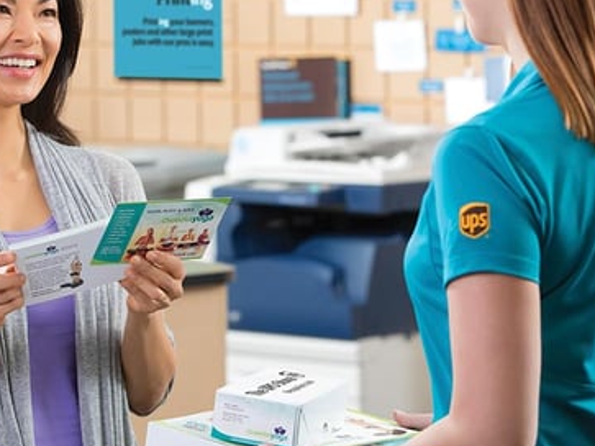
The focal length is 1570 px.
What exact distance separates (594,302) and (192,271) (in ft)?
7.50

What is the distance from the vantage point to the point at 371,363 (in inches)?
179

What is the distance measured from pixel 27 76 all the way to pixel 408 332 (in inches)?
103

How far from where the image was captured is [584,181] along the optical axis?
148 centimetres

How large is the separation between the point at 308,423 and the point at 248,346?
2854 millimetres

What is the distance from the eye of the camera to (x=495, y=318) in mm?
1418

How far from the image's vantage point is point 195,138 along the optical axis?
568 centimetres

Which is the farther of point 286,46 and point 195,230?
point 286,46

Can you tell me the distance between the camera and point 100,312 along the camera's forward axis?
217cm

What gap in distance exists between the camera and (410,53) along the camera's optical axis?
5.19 metres

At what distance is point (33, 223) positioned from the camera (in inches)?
87.0

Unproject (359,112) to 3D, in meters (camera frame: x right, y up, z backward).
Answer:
(0.21, 0.37, -5.30)

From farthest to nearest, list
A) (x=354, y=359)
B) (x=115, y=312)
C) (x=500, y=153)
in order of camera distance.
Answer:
(x=354, y=359) > (x=115, y=312) > (x=500, y=153)

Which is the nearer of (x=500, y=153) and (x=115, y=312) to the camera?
(x=500, y=153)

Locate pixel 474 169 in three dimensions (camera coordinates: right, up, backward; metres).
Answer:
(0.16, 0.05, -1.45)

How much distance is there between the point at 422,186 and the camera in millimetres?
4595

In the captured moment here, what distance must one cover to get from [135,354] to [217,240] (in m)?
2.59

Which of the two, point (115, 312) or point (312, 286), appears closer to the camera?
point (115, 312)

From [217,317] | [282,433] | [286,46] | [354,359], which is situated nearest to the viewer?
[282,433]

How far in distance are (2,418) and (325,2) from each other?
3.42m

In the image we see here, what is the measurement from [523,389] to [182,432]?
60 cm

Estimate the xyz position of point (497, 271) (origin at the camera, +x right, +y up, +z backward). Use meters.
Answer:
(0.18, -0.04, -1.42)

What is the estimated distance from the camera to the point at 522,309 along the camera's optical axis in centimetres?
142
